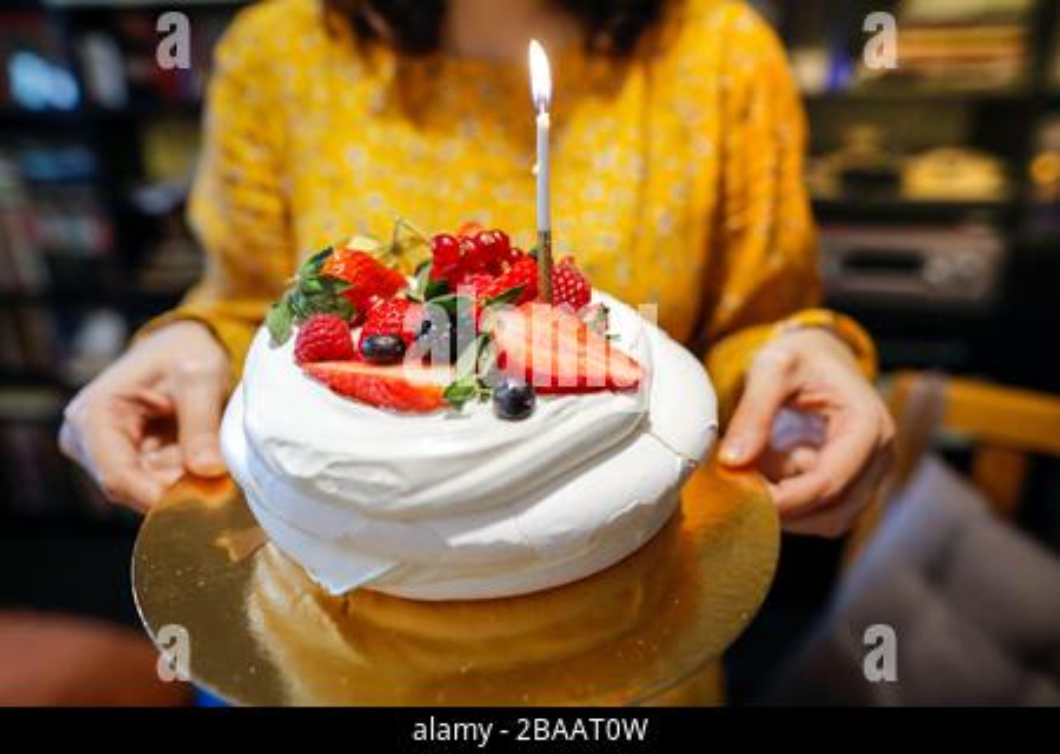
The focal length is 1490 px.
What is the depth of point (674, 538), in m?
0.534
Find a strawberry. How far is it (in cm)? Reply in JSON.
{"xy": [559, 352], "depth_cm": 50.5}
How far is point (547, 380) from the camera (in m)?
0.502
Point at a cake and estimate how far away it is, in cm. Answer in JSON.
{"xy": [462, 422], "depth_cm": 48.8}
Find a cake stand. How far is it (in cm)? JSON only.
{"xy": [458, 639], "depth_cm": 49.4}
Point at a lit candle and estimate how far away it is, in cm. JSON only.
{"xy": [542, 166], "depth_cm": 49.2}
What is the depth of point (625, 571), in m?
0.521
